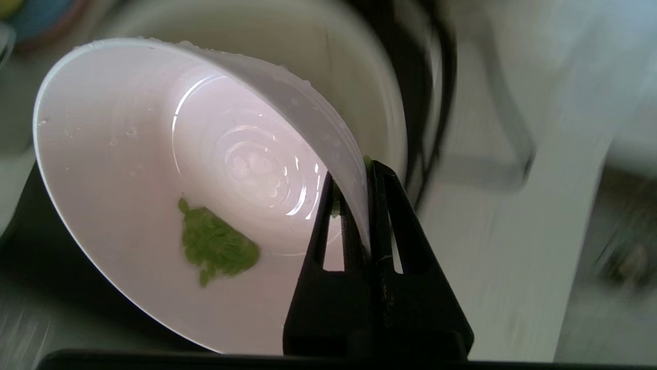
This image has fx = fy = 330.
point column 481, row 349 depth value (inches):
15.1
